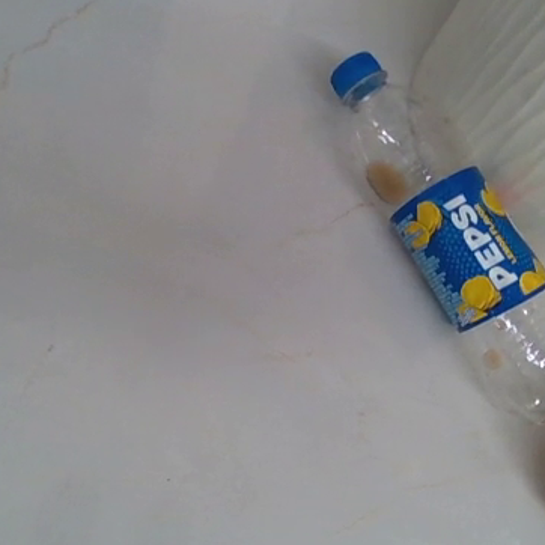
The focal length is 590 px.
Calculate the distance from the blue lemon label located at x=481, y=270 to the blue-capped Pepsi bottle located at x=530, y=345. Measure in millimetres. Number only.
45
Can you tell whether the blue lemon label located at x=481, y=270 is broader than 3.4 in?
No.
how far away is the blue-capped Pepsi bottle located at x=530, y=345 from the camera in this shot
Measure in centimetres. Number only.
29.9
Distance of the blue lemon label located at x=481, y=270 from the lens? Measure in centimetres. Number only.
30.7
